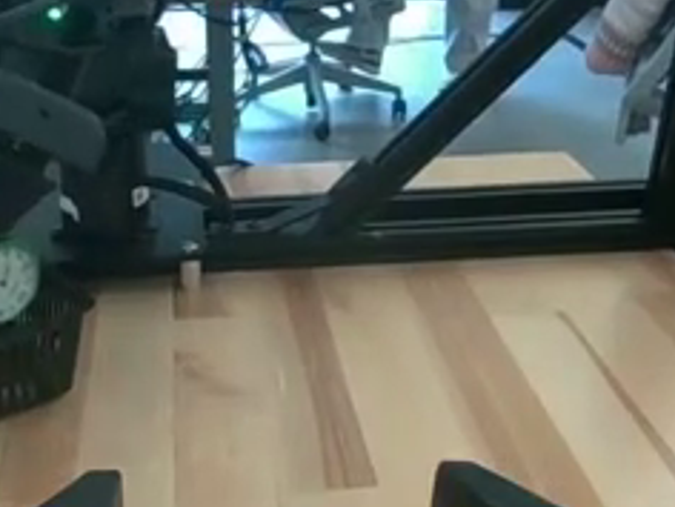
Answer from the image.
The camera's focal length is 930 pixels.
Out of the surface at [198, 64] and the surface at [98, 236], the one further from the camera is the surface at [198, 64].
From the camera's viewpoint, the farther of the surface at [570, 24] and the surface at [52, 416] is the surface at [570, 24].
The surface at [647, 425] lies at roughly 44.8 cm from the camera.
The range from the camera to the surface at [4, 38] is 38.7 cm.
